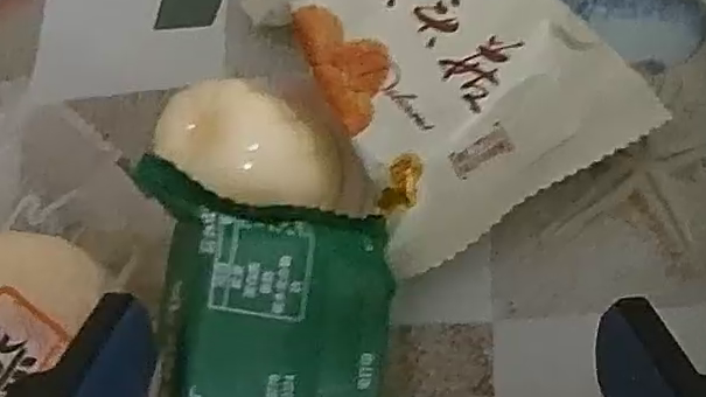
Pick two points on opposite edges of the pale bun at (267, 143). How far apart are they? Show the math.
Physical size ≈ 4.3 cm
Edges: (153, 134), (352, 151)
Size in pixels = √((352 - 153)² + (151 - 134)²) = 200 px
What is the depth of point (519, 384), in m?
0.14
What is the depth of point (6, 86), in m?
0.21
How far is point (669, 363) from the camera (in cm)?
8.6
